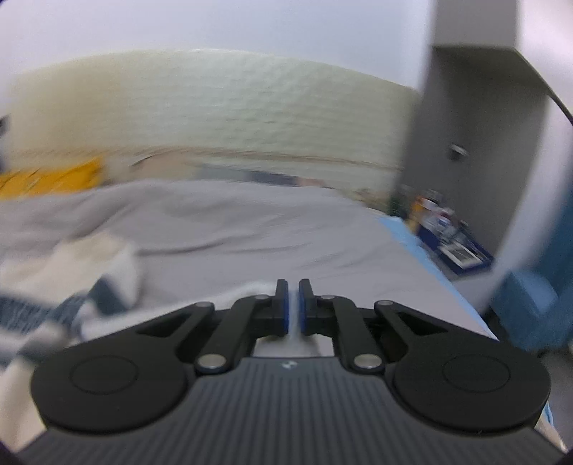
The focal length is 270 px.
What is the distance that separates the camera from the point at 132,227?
59.6cm

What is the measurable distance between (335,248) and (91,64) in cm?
109.7

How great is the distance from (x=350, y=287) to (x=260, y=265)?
0.209 meters

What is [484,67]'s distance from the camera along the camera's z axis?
0.750m

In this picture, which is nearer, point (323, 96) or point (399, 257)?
point (399, 257)

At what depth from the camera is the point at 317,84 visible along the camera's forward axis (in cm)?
86.6

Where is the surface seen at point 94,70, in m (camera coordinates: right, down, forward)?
(-0.745, -0.582, 0.660)

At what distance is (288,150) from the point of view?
0.947m

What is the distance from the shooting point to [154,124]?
821mm

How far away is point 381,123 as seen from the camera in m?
0.966

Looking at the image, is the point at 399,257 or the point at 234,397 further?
the point at 399,257

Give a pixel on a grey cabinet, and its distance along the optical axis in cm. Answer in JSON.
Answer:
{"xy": [465, 142], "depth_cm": 104.2}

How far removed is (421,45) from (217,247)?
3.874ft

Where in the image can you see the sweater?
(64, 282)

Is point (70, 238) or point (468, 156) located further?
point (468, 156)

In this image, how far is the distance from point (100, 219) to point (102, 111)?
0.479 metres

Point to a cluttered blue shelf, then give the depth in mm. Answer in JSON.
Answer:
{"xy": [447, 235], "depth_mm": 1012}

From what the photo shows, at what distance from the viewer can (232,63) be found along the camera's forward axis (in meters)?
0.786

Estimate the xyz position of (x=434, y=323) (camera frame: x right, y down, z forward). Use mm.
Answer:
(45, 31, 72)

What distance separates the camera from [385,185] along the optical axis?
107.6 centimetres
